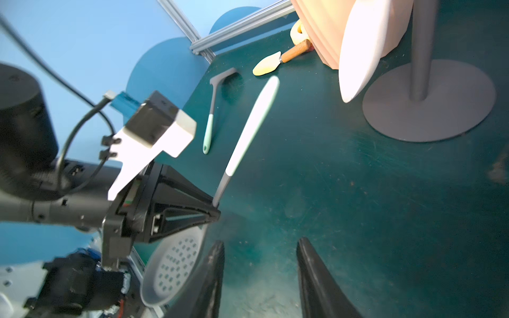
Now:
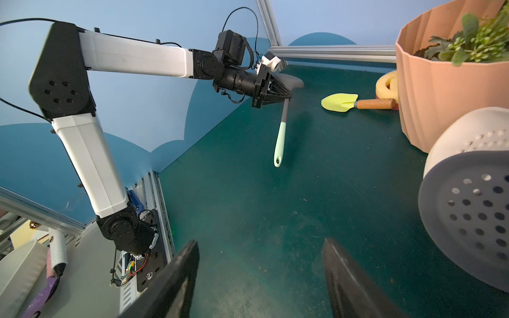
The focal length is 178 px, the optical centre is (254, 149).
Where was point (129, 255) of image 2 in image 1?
[103, 314]
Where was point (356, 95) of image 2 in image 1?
[279, 52]
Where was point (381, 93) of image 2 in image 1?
[296, 40]
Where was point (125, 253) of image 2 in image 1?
[99, 313]
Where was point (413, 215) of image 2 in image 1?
[352, 122]
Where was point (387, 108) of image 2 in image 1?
[305, 50]
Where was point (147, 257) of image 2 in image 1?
[122, 304]
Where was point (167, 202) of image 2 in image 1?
hidden
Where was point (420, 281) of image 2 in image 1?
[373, 170]
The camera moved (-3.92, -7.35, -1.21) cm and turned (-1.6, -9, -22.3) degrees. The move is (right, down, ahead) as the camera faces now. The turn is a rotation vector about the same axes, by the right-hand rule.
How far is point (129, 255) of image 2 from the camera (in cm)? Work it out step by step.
In image 1: (103, 314)
Lens distortion: small, but non-square pixels can throw off triangulation
Depth ≈ 47.4 cm
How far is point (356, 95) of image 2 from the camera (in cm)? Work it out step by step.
In image 1: (279, 52)
Lens distortion: small, but non-square pixels can throw off triangulation
Depth ≈ 49.4 cm
